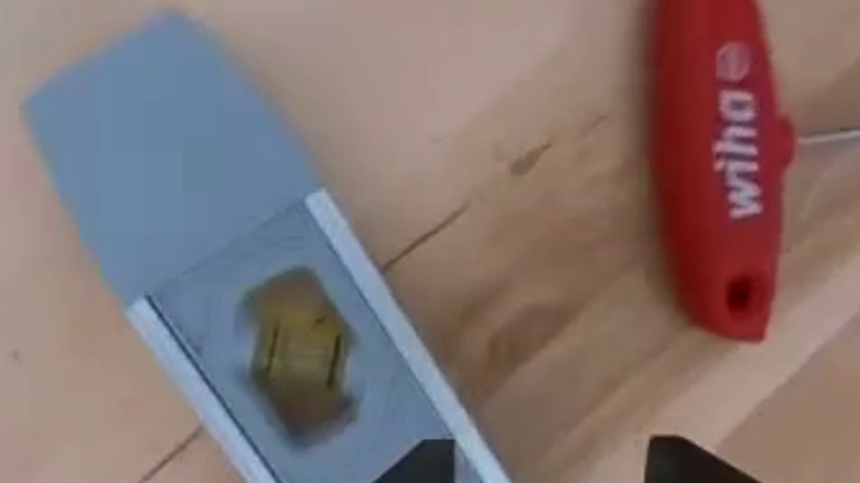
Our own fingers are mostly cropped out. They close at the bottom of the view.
[request] In the robot's wrist image, does the tool tip move up or down to aim at the red-handled screwdriver seen at (x=720, y=132)?
[reply] up
[request] In this wrist-cam shot, is the red-handled screwdriver seen at (x=720, y=132) right of the fingers? Yes or no?
[reply] yes
[request] how much sideways and how much vertical for the gripper to target the blue-grey level seen at (x=293, y=353)
(Unit: millimetres) Number only. Count right and up as positive.
[reply] (-42, +2)
[request] Distance of the blue-grey level seen at (x=293, y=353) from the lens, in millimetres? Number only.
[reply] 147
